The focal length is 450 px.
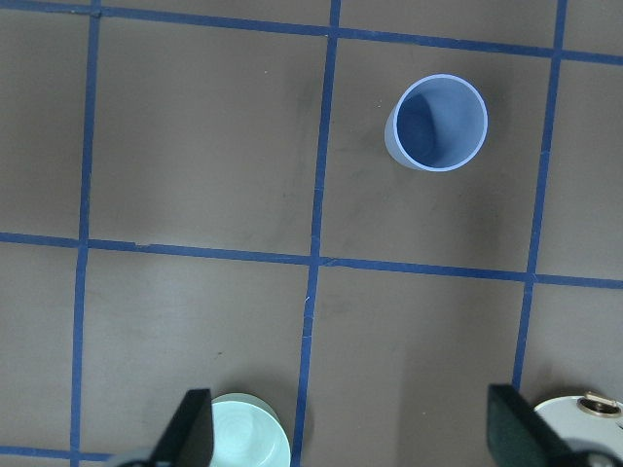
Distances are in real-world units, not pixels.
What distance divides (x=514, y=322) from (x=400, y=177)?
20.7 centimetres

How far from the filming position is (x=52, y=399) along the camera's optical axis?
50.0 centimetres

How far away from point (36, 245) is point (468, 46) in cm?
50.4

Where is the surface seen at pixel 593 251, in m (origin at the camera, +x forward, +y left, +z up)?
(0.499, -0.309, -0.020)

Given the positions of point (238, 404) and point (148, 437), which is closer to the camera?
point (238, 404)

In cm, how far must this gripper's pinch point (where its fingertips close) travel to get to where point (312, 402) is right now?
37.2

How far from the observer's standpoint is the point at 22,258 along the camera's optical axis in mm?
484

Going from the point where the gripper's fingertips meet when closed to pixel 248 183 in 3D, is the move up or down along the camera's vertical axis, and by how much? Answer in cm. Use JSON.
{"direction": "up", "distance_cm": 11.1}

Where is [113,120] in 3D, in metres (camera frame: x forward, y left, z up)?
(0.472, 0.209, 0.118)

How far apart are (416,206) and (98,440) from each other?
0.44 m

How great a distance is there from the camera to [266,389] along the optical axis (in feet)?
1.66

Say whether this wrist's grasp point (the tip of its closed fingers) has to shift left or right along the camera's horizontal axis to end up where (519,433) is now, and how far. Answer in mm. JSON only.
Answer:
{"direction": "right", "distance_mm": 44}

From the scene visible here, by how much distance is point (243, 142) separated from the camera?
0.48 meters

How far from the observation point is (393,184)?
48.6cm

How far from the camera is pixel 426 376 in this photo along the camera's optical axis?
508 millimetres

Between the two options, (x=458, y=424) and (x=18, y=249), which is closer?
(x=18, y=249)

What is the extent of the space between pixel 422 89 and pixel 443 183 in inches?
4.49

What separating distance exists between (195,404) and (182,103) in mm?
400

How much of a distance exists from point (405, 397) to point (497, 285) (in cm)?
16.2

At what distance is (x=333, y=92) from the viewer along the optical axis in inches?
18.70

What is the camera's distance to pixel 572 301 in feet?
1.65

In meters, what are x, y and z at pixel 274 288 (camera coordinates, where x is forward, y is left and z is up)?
(0.494, 0.042, -0.060)

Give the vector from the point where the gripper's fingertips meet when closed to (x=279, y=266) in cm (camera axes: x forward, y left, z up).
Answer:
(33.1, 4.8, 2.2)

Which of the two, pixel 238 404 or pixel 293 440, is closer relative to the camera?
pixel 238 404

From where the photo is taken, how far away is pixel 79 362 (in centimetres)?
49.7
